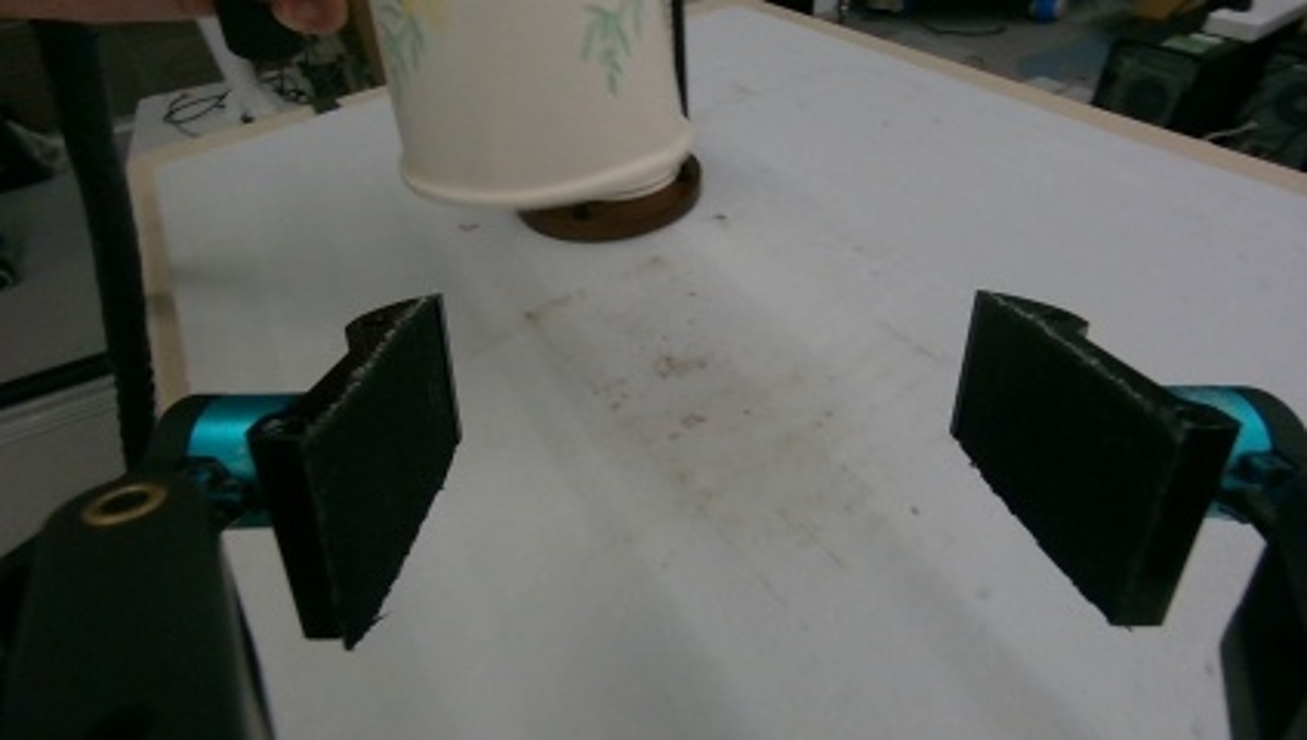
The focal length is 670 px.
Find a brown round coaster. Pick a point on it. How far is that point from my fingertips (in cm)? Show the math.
Where the fingertips would meet: pixel (705, 408), depth: about 11.2 cm
Brown round coaster: pixel (602, 220), depth: about 34.2 cm
Forward = object depth - fingertip depth = 34.2 - 11.2 = 23.0 cm
Right of the fingertips: about -3.4 cm
Down from the fingertips: about -8.2 cm
Straight-line distance = sqrt(forward^2 + right^2 + down^2) = sqrt(23.0^2 + (-3.4)^2 + (-8.2)^2) = 24.7 cm
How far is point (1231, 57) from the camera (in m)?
1.22
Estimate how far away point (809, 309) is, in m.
0.30
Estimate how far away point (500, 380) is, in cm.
27.7
